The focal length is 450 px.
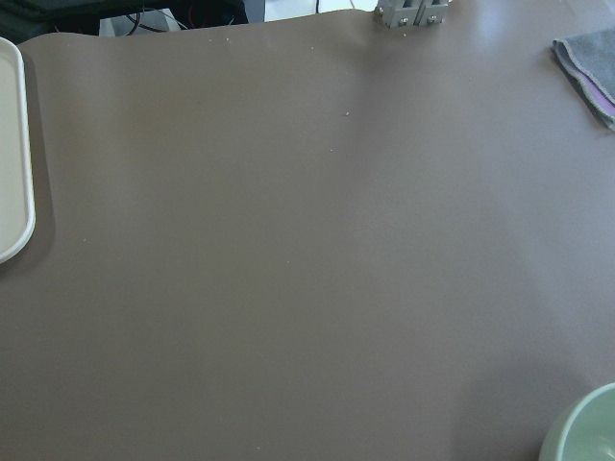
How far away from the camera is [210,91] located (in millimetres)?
403

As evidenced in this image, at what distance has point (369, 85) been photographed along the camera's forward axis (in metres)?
0.43

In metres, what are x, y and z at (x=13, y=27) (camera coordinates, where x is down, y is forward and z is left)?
(-0.191, 0.410, 0.272)

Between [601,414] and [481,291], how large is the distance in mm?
110

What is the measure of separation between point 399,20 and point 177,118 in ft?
0.83

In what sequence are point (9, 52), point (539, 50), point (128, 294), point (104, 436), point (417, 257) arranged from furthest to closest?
point (539, 50) > point (9, 52) > point (417, 257) > point (128, 294) > point (104, 436)

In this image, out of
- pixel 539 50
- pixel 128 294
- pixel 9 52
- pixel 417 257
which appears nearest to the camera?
pixel 128 294

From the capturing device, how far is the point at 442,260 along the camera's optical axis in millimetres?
358

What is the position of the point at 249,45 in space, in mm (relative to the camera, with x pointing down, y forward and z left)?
(-182, 432, 57)

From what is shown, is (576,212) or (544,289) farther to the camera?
(576,212)

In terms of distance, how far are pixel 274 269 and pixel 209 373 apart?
0.284 ft

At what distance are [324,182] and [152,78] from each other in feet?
0.60

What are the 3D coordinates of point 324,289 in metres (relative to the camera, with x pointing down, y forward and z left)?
(0.042, 0.336, -0.012)

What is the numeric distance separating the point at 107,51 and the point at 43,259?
0.675 feet

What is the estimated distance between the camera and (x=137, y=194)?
350 mm

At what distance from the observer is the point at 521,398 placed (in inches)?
12.55

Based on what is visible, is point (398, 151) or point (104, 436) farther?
point (398, 151)

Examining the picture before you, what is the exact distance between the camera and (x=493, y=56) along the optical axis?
468 millimetres

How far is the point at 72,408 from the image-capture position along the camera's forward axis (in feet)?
0.92

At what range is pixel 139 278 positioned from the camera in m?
0.32

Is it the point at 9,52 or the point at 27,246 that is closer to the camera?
the point at 27,246

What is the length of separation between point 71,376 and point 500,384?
0.29 metres

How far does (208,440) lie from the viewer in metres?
0.28
